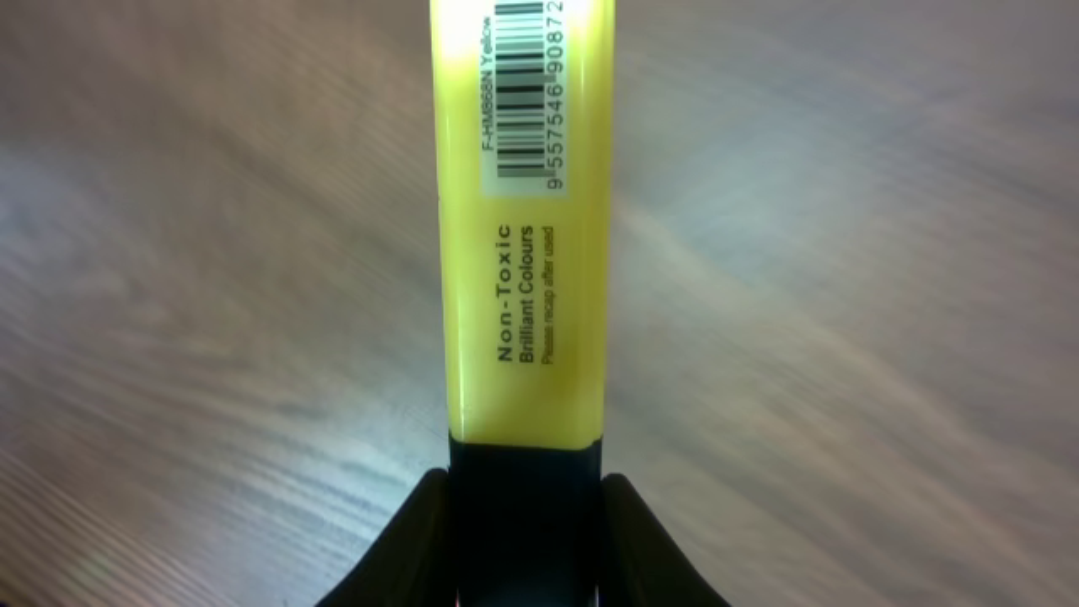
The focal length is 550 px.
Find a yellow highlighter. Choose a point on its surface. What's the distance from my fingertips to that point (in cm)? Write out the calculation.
Where the fingertips would meet: at (533, 502), depth ≈ 9.5 cm
Yellow highlighter: at (523, 51), depth ≈ 7.0 cm
Ahead = object depth - fingertip depth = 7.0 - 9.5 = -2.5 cm
Right of the fingertips ≈ -0.1 cm
Down from the fingertips ≈ -6.7 cm
Straight-line distance = √(ahead² + right² + down²) = √((-2.5)² + (-0.1)² + (-6.7)²) = 7.2 cm
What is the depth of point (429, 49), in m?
0.242
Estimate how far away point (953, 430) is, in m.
0.236
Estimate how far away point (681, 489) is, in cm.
25.3
